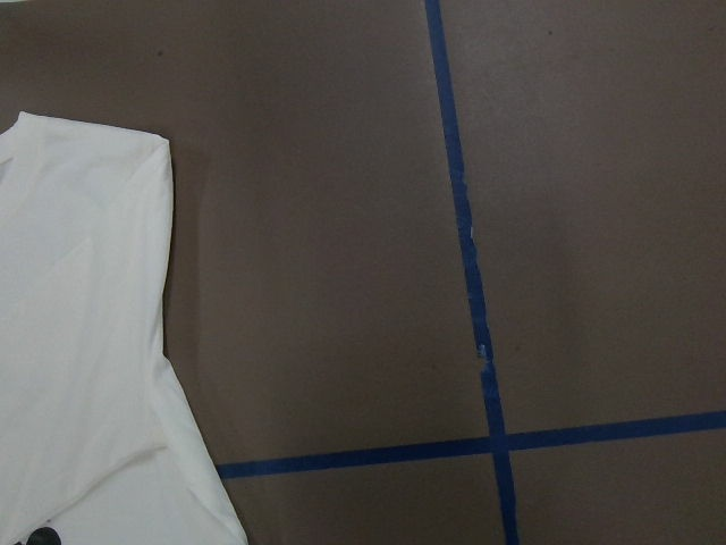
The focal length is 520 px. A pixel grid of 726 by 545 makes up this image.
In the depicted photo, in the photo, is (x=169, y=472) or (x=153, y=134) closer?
(x=169, y=472)

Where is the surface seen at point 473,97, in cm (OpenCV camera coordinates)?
(7.5, -12.0, 36.2)

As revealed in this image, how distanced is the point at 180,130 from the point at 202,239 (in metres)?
0.089

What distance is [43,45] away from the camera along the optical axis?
1.449ft

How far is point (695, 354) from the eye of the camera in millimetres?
315

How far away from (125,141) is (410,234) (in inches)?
9.33

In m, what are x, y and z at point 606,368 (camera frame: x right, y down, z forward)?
(0.149, 0.060, 0.323)

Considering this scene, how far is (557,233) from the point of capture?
1.112ft

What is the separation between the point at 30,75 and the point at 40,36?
0.114 ft

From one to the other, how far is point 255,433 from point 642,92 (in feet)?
1.123

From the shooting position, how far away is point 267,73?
0.396m

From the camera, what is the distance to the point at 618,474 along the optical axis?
1.031ft

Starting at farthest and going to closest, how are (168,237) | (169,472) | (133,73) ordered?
(133,73)
(168,237)
(169,472)

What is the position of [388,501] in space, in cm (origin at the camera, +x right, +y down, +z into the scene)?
(1.5, 14.8, 33.7)

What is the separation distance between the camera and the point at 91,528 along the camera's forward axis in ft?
1.216

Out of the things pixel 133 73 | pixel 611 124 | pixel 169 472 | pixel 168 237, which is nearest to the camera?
pixel 611 124

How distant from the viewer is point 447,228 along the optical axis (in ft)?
1.159

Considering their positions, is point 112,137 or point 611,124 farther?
point 112,137

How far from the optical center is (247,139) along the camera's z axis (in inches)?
15.43

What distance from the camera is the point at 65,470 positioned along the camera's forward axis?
0.381 m

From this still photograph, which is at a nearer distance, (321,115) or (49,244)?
(321,115)

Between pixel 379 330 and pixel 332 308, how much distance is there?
0.036m

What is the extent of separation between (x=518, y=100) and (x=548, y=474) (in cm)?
24.3
